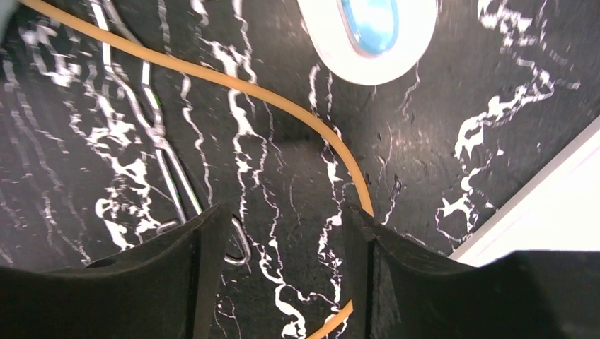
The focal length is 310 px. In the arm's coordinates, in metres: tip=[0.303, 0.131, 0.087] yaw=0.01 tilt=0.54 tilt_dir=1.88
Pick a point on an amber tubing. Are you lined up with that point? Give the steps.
Amber tubing: pixel (122, 44)
Where the gripper would land: (306, 161)
Offset right in the image ≈ -0.117 m
Offset up in the image ≈ 0.078 m
Image right, in the arm's axes = (cos(yaw), sin(yaw)) = (cos(0.01), sin(0.01)) = (1.000, 0.010)
Image up, in the arm's axes = (-sin(yaw), cos(yaw)) = (-0.010, 1.000)
Move = offset right × image right + offset up × image up = -0.117 × (1.000, 0.010) + 0.078 × (-0.010, 1.000) = (-0.118, 0.077) m
Target = tip + move = (0.303, 0.131) + (-0.118, 0.077) = (0.185, 0.208) m
Length of the move = √((-0.118)² + 0.077²) = 0.141 m
Lined up (within 0.02 m)? 0.141 ≥ 0.02, so no
